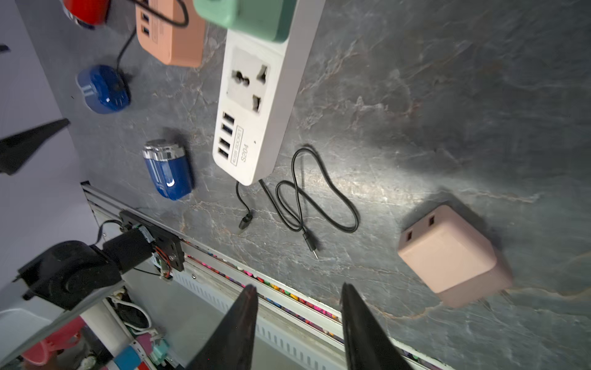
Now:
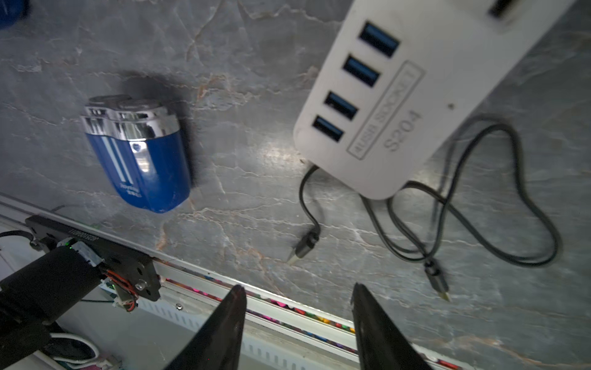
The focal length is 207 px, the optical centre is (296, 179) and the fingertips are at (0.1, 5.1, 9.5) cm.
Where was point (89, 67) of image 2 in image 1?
[151, 125]
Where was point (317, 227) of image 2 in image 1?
[247, 209]
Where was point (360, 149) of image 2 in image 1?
[234, 161]
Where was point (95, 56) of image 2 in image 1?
[153, 120]
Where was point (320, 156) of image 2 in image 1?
[223, 166]
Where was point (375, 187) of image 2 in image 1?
[244, 180]
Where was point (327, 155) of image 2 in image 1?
[225, 165]
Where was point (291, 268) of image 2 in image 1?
[245, 241]
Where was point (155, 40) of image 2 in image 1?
[175, 113]
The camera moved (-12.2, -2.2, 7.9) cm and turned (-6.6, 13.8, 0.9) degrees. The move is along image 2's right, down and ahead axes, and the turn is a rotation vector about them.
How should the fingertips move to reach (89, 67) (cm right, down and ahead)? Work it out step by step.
Same point in image 1: (151, 125)
Lens distortion: small
Corrected for the turn = (151, 125) rotated by (6.6, -13.8, -0.9) degrees = (48, 85)
Disparity in x = 48 − 89 = -41 px
Pixels from centre = 48 − 296 = -248 px
Depth = (focal length × move right − pixels from centre × move ahead) ÷ disparity = (207 × (-12.2) − (-248) × 7.9) ÷ (-41) = (-2525.4 − (-1959.2)) ÷ (-41) = -566.2 ÷ (-41) = 13.8 cm
Right of the camera ≈ -13.9 cm
Down from the camera ≈ -6.9 cm
Offset = (right, down, depth) − fingertips = (-13.9, -6.9, 13.8) − (0.1, 5.1, 9.5) = (-14.0, -12.0, 4.3) cm
Between the fingers? no
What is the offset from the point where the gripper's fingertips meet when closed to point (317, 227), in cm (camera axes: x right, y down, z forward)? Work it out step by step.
Same point in image 1: (247, 209)
Lens distortion: small
Corrected for the turn = (247, 209) rotated by (6.6, -13.8, -0.9) degrees = (191, 188)
Disparity in x = 191 − 317 = -126 px
Pixels from centre = 191 − 296 = -105 px
Depth = (focal length × move right − pixels from centre × move ahead) ÷ disparity = (207 × (-12.2) − (-105) × 7.9) ÷ (-126) = (-2525.4 − (-829.5)) ÷ (-126) = -1695.9 ÷ (-126) = 13.5 cm
Right of the camera ≈ 1.3 cm
Down from the camera ≈ 2.9 cm
Offset = (right, down, depth) − fingertips = (1.3, 2.9, 13.5) − (0.1, 5.1, 9.5) = (1.2, -2.2, 4.0) cm
Between the fingers? no
